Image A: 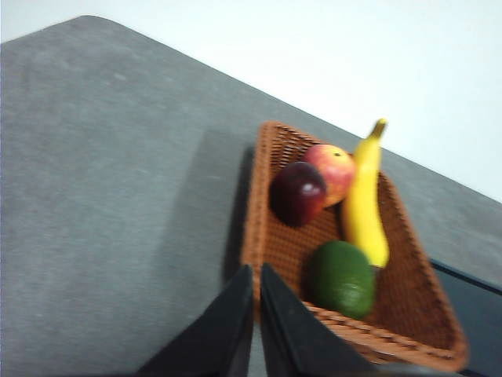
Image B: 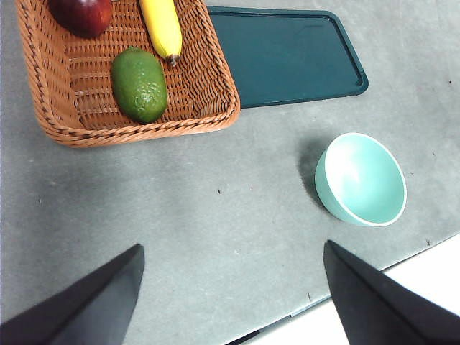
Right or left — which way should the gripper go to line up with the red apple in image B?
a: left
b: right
a
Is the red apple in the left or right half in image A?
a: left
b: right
b
